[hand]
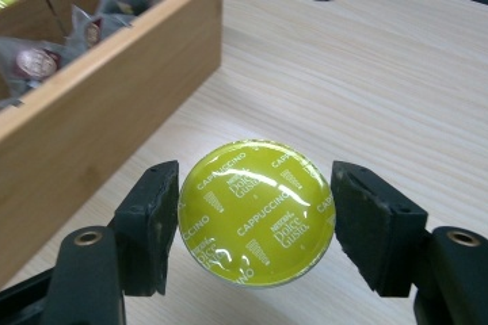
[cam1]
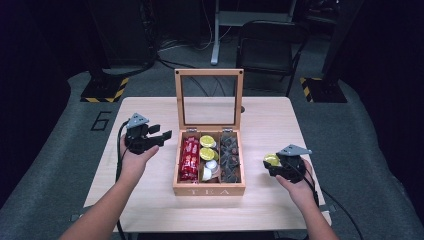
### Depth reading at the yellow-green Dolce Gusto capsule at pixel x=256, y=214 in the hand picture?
The yellow-green Dolce Gusto capsule at pixel x=256, y=214 in the hand picture sits 87 mm from the camera.

